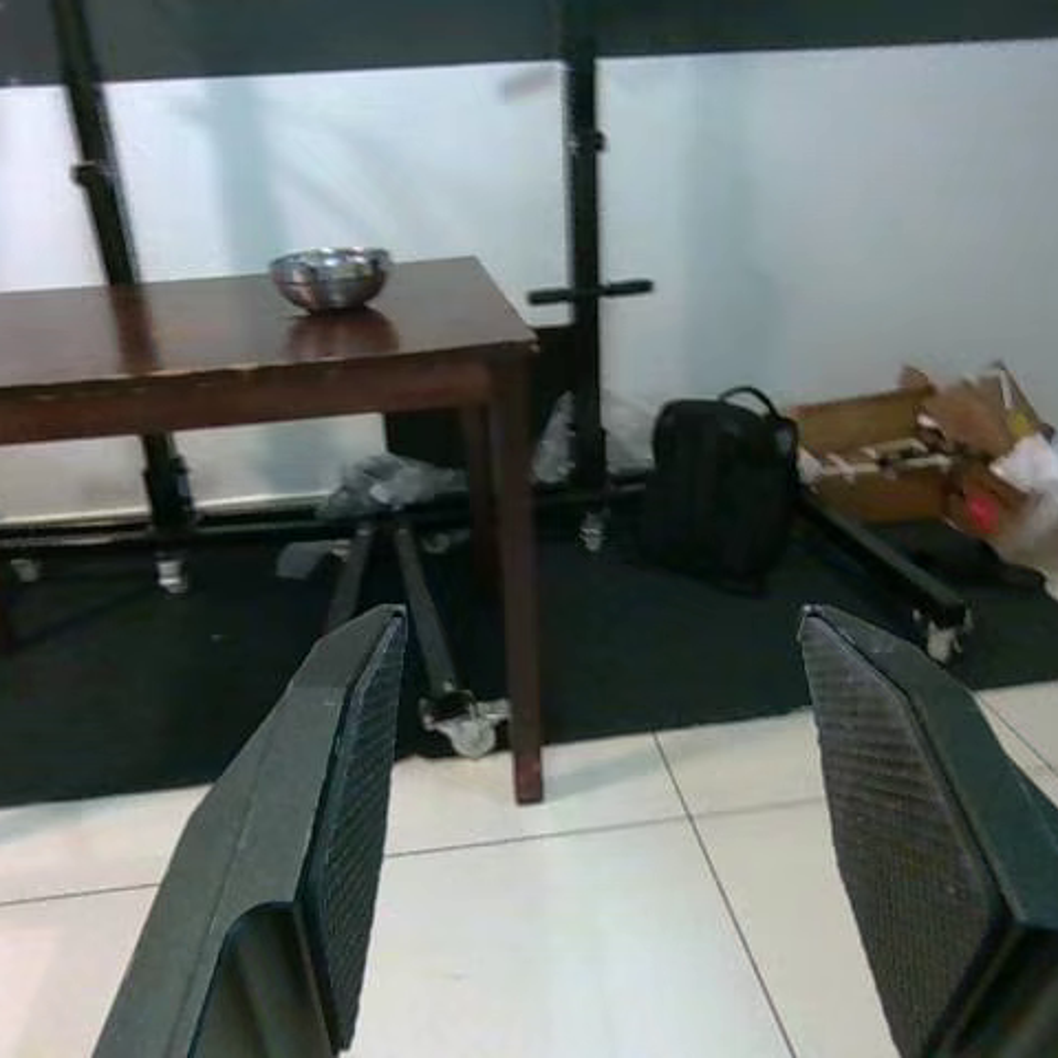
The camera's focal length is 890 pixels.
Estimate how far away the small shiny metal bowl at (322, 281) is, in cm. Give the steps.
True size ≈ 13.1 cm
Edge pixels: (277, 284), (387, 277)
Size in the image = √((387 - 277)² + (284 - 277)²) = 110 px
Distance = focal length · true size / size in the image = 890 · 13.1 / 110 = 106.0 cm
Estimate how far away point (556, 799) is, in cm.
115.0
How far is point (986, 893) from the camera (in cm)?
6.8
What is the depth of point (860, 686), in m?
0.09
